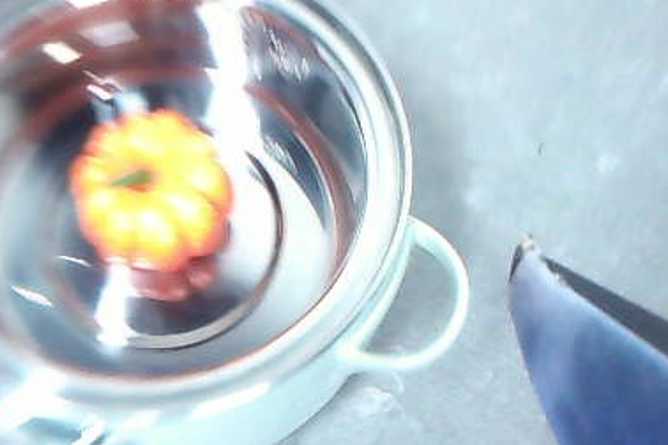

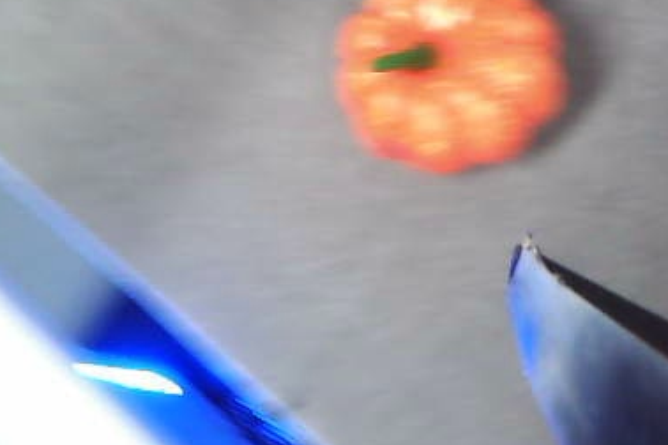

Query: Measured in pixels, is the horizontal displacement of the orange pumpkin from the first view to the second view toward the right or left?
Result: right
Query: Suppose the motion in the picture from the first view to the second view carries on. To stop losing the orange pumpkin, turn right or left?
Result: right
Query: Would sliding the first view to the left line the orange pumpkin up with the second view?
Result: no
